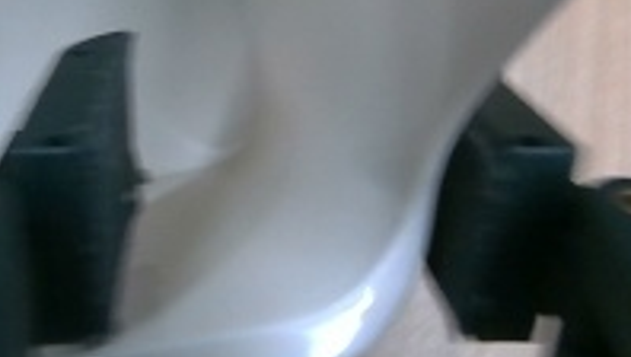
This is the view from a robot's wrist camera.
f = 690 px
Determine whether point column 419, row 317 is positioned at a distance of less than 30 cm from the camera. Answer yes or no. Yes.
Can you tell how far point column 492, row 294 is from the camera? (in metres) 0.089 m.
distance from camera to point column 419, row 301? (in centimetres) 13.9 cm.
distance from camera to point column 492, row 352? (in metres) 0.138 m.
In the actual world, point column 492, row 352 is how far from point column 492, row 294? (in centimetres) 5.3 cm.
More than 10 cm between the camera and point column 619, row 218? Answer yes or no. No.
